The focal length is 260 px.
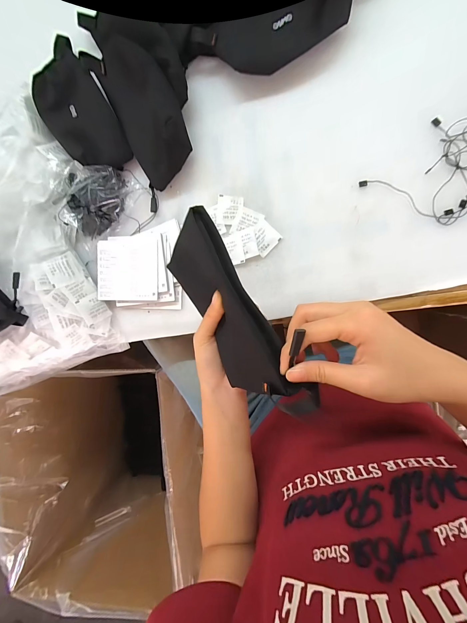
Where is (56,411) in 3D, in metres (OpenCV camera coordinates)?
(-0.557, 0.315, 0.817)

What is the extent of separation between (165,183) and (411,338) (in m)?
0.38

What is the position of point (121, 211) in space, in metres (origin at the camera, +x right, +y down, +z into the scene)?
(-0.181, -0.163, 0.421)

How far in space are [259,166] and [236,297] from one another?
25.0 cm

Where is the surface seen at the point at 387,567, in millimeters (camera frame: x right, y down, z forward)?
(105, 175, 178)

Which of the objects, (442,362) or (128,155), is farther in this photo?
(128,155)

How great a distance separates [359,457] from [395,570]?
0.317 ft

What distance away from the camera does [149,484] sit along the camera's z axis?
1.16 meters

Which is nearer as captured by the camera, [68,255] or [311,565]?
[311,565]

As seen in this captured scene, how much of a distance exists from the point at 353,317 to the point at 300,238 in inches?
8.13

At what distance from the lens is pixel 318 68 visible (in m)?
0.36

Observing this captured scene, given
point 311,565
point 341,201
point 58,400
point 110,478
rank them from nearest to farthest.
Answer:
point 311,565
point 341,201
point 58,400
point 110,478

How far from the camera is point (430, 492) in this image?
204 millimetres

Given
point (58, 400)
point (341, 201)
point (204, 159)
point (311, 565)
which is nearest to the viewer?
point (311, 565)

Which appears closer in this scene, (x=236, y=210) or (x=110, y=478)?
(x=236, y=210)

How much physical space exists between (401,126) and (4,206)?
599 mm

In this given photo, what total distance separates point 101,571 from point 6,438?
0.53 meters

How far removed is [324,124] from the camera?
1.201ft

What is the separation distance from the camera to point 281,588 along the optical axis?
0.19m

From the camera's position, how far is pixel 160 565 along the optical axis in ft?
3.00

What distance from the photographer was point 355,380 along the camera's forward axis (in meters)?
0.19

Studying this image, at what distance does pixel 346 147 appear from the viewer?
0.36m

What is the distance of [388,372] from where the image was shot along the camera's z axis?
185 millimetres
